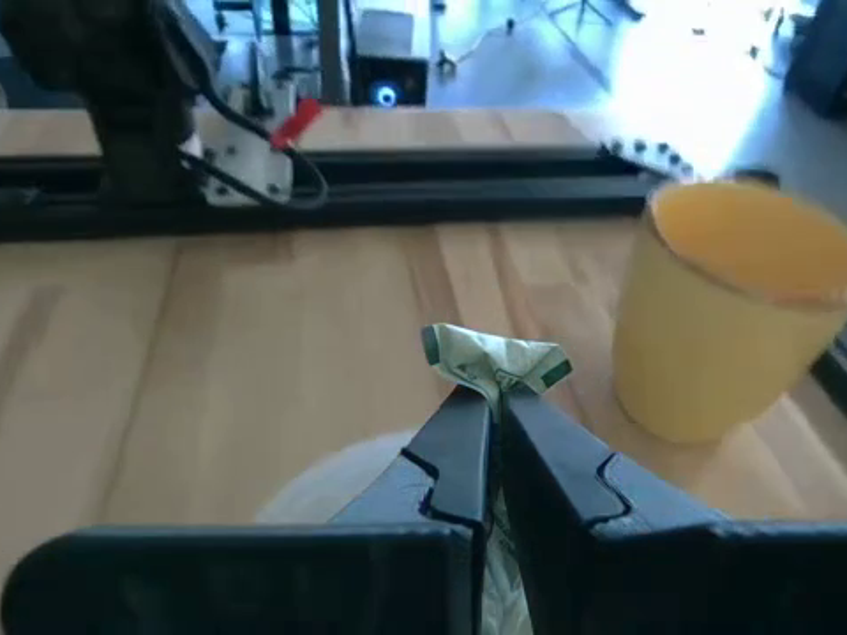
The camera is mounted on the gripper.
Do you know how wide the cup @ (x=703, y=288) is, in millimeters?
78 mm
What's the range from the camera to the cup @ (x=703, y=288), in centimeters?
20.5 cm
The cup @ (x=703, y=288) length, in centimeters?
11.9 cm
